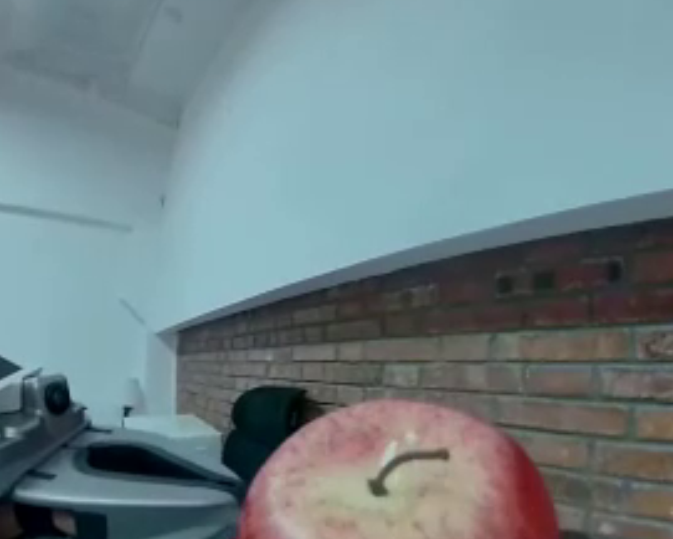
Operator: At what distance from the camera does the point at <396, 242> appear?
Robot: Measured from the camera, the point at <396, 242> is 0.684 meters away.
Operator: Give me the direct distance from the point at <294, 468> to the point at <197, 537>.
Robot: From the point at <294, 468> to the point at <197, 537> it is 0.029 meters.
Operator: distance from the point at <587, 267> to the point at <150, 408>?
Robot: The point at <587, 267> and the point at <150, 408> are 2.485 meters apart.
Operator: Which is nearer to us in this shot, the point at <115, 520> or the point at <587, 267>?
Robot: Comparing the point at <115, 520> and the point at <587, 267>, the smaller distance from the camera belongs to the point at <115, 520>.
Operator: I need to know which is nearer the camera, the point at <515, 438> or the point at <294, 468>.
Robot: Of the point at <515, 438> and the point at <294, 468>, the lower depth value goes to the point at <294, 468>.
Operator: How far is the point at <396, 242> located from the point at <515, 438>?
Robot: In the real scene, the point at <396, 242> and the point at <515, 438> are separated by 0.414 meters, point to point.
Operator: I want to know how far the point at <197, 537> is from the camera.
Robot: The point at <197, 537> is at a depth of 0.068 meters.
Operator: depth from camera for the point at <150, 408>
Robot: Seen from the camera, the point at <150, 408> lies at a depth of 2.216 meters.
